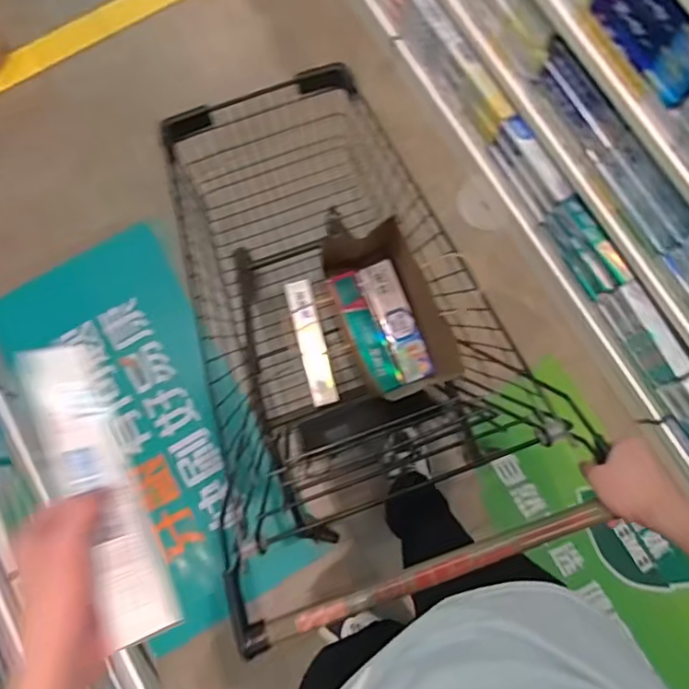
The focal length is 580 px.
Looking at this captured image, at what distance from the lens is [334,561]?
4.799 ft

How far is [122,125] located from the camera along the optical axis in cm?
171.7

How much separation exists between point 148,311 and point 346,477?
2.304 ft

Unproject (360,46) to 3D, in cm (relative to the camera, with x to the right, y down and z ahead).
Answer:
(5.4, -99.5, 193.9)

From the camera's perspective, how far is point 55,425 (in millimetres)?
423

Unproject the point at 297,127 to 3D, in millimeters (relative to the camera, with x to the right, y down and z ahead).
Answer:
(-86, -393, 1051)

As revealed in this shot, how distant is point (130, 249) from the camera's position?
1543 mm

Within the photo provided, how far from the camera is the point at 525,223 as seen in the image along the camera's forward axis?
1512 mm

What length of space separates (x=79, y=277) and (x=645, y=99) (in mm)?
1388

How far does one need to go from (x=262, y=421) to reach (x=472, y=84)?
94.3 centimetres

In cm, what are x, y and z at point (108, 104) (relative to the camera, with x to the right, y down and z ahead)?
(-68.7, -69.8, 168.9)

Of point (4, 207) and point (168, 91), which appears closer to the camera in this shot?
point (4, 207)

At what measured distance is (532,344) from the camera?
1.57 meters

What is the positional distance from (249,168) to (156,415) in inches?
30.07

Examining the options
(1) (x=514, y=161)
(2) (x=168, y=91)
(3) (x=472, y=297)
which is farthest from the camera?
(2) (x=168, y=91)

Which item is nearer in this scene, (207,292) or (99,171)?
(207,292)

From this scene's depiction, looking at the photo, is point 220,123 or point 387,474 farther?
point 387,474

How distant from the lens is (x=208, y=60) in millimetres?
1826

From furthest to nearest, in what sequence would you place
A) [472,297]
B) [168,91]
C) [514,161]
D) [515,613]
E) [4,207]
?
[168,91], [4,207], [514,161], [472,297], [515,613]

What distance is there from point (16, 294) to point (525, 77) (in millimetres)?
1373

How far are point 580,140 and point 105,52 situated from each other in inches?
52.01

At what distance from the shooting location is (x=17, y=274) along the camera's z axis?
1613mm

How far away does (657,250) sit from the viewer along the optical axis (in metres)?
1.19
